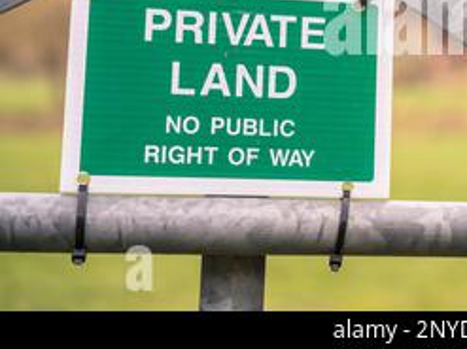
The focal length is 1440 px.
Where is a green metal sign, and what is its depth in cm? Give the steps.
Pixel: (227, 87)
Edges: (69, 83), (390, 95)
Span in the image = √((390 − 69)² + (95 − 83)²) = 321 px
Actual span ≈ 30.2 cm
Distance from the camera = focal length × actual span / span in the image = 1440 × 30.2 / 321 = 135.5 cm
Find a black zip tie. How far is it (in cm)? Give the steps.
Pixel: (80, 219)
Edges: (78, 265), (84, 174)
Span in the image = √((84 − 78)² + (265 − 174)²) = 91 px
Actual span ≈ 8.2 cm
Distance from the camera = focal length × actual span / span in the image = 1440 × 8.2 / 91 = 129.8 cm
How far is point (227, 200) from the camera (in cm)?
132.7
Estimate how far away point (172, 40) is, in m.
1.34
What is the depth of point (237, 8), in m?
1.36
